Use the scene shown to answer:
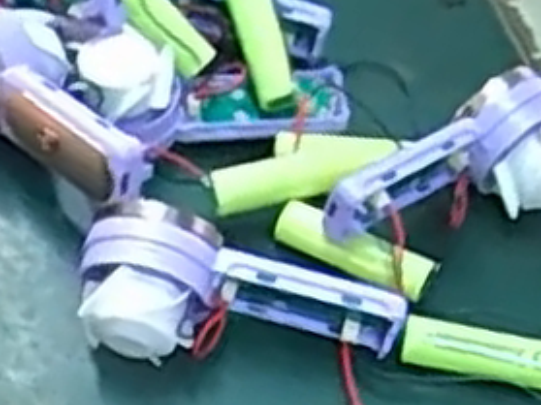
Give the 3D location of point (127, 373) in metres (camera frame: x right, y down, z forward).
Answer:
(-0.042, 0.050, 0.381)

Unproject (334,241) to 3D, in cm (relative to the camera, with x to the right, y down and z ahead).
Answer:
(2.0, 1.2, 40.5)

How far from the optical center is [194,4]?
46.3cm

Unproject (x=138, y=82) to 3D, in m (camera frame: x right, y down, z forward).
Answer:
(-0.042, -0.038, 0.422)

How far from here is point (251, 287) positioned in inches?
15.00

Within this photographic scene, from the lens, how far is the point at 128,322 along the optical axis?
0.363 m

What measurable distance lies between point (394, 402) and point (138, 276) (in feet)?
0.277

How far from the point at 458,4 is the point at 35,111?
18.0cm

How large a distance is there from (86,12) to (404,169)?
11.7cm

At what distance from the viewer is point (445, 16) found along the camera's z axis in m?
0.498

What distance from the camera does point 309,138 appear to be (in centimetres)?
43.3

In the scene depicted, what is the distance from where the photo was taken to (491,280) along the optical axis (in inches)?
16.14

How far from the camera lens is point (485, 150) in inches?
16.27

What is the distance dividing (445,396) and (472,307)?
0.101ft

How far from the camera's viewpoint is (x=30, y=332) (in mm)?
393

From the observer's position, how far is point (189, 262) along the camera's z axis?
36.9 centimetres
